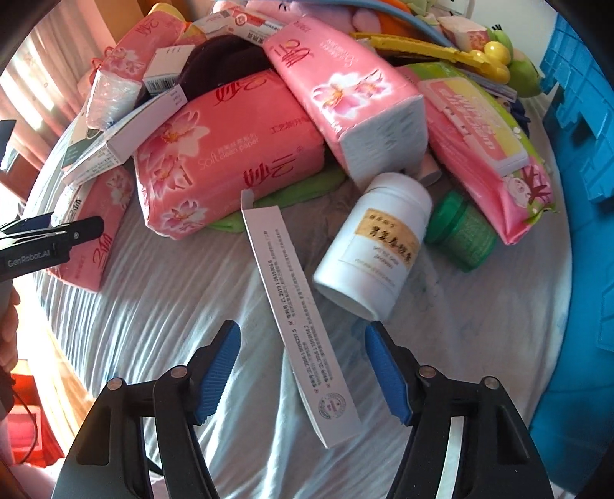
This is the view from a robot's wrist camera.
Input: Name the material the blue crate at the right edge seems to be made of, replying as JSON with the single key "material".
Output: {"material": "plastic"}
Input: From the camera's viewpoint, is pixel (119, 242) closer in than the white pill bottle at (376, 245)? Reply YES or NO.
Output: NO
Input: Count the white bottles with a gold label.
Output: Just one
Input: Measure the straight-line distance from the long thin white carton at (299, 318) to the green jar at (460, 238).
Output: 102 mm
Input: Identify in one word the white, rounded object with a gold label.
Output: Bottle
